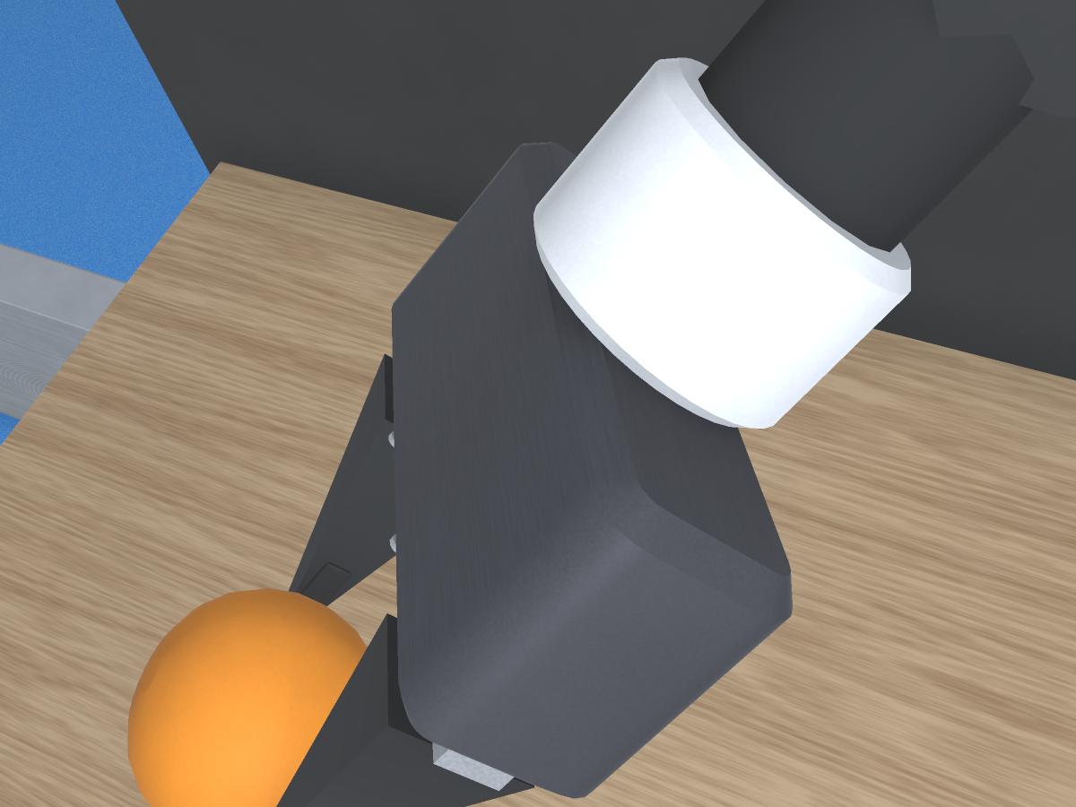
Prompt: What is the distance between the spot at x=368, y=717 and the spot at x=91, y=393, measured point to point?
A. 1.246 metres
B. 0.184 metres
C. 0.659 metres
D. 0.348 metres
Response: D.

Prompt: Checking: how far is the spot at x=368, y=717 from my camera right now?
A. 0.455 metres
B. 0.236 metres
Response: B.

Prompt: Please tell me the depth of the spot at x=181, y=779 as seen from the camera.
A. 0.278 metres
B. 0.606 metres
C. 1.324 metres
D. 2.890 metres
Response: A.

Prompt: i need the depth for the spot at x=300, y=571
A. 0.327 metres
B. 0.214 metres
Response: A.

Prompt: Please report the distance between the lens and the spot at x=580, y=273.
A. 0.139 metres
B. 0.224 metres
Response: B.

